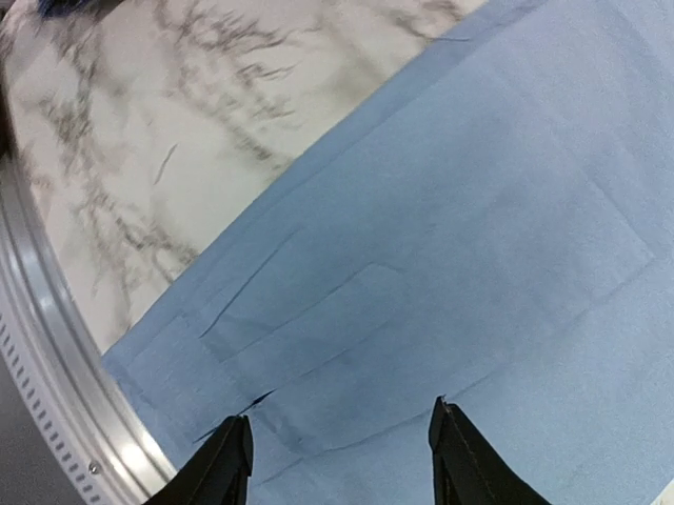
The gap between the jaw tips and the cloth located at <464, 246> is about 0.129 m.
